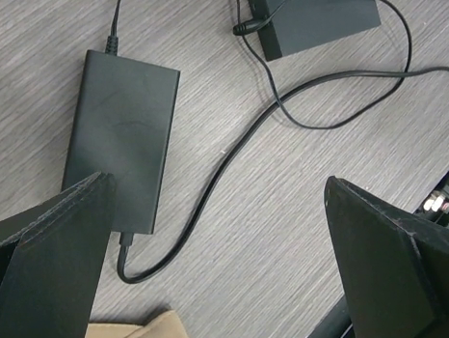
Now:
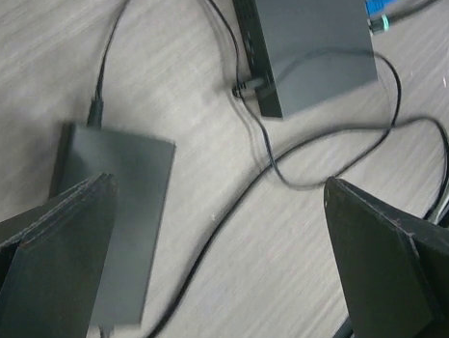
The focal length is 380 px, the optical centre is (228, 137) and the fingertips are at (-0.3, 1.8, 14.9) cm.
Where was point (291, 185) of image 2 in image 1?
[300, 126]
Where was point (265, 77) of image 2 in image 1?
[264, 20]
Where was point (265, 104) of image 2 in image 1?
[267, 47]
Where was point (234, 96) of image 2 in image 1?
[238, 39]
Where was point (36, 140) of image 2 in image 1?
[63, 72]
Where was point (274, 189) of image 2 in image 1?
[282, 128]
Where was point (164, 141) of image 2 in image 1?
[169, 69]
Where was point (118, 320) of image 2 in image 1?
[135, 230]
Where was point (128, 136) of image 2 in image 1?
[138, 64]
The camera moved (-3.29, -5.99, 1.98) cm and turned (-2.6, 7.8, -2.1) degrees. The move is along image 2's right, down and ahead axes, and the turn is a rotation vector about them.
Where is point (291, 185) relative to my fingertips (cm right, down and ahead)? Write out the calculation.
Same point in image 1: (300, 126)
Lens distortion: small
With the camera's turn undone = (300, 126) rotated by (2.6, -7.8, 2.1) degrees = (248, 111)
Parallax in y = 111 - 185 = -74 px
Pixels from centre = 111 - 137 = -26 px
Depth = (focal length · move down - pixels from centre · move ahead) / parallax = (380 · (-5.99) - (-26) · 1.98) / (-74) = (-2276.2 - (-51.48)) / (-74) = -2224.72 / (-74) = 30.1 cm
Right of the camera = (x - centre x) · depth / focal length = (291 - 228) · 30.1 / 380 = 5.0 cm
Down from the camera = (y - centre y) · depth / focal length = (185 - 137) · 30.1 / 380 = 3.8 cm
From the fingertips = (right, down, depth) - fingertips = (5.0, 3.8, 30.1) - (-0.3, 1.8, 14.9) = (5.3, 2.0, 15.2) cm
Between the fingers? no
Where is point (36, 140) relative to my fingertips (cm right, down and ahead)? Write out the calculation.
Same point in image 1: (63, 72)
Lens distortion: small
With the camera's turn undone = (63, 72) rotated by (2.6, -7.8, 2.1) degrees = (-2, 41)
Parallax in y = 41 - 140 = -99 px
Pixels from centre = 41 - 137 = -96 px
Depth = (focal length · move down - pixels from centre · move ahead) / parallax = (380 · (-5.99) - (-96) · 1.98) / (-99) = (-2276.2 - (-190.08)) / (-99) = -2086.12 / (-99) = 21.1 cm
Right of the camera = (x - centre x) · depth / focal length = (36 - 228) · 21.1 / 380 = -10.7 cm
Down from the camera = (y - centre y) · depth / focal length = (140 - 137) · 21.1 / 380 = 0.2 cm
From the fingertips = (right, down, depth) - fingertips = (-10.7, 0.2, 21.1) - (-0.3, 1.8, 14.9) = (-10.4, -1.6, 6.2) cm
Between the fingers? no
